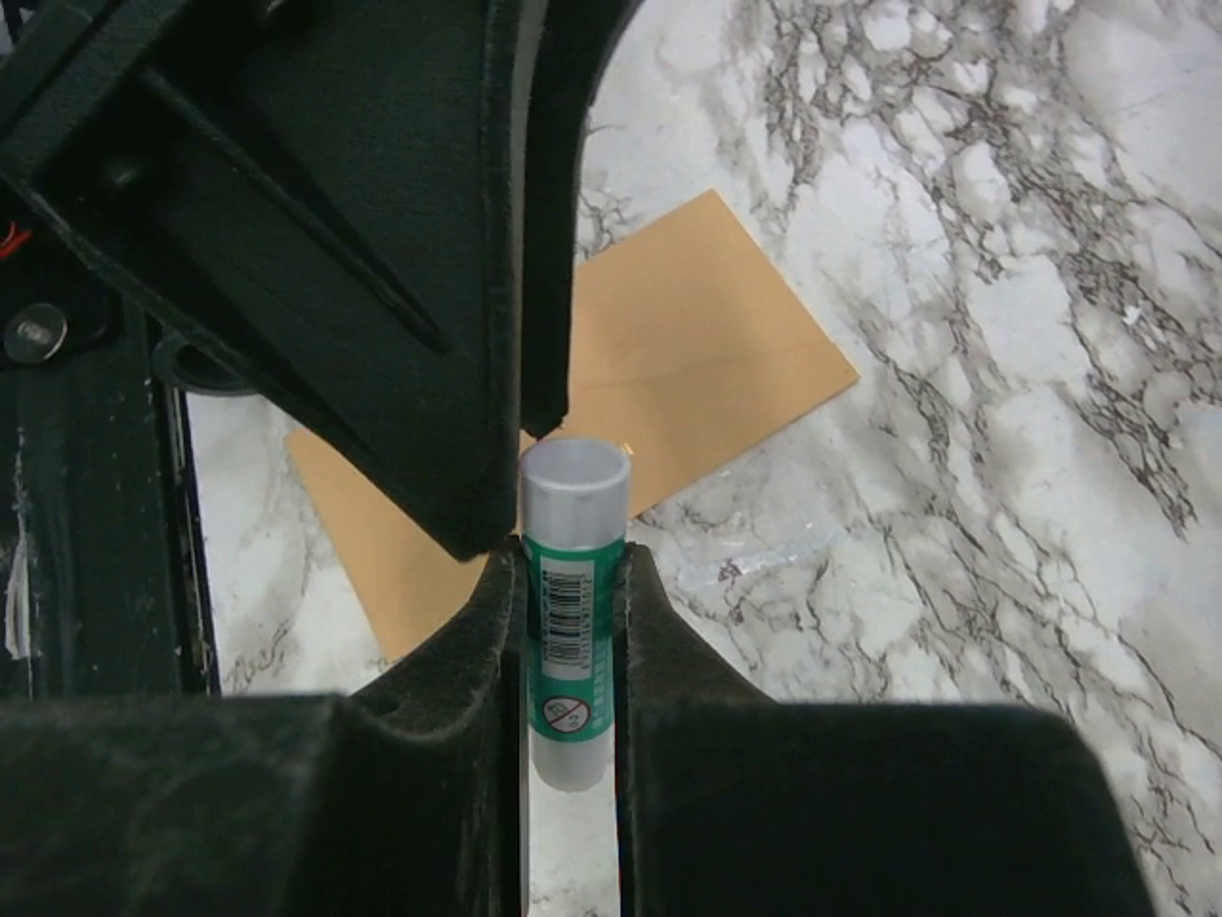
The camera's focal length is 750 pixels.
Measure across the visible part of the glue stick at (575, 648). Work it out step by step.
True size: about 7.0 cm
Edges: (575, 438), (575, 789)
Size in the image = 789 - 438 = 351 px
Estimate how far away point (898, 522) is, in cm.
29.1
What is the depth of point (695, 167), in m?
0.342
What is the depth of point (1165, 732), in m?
0.263
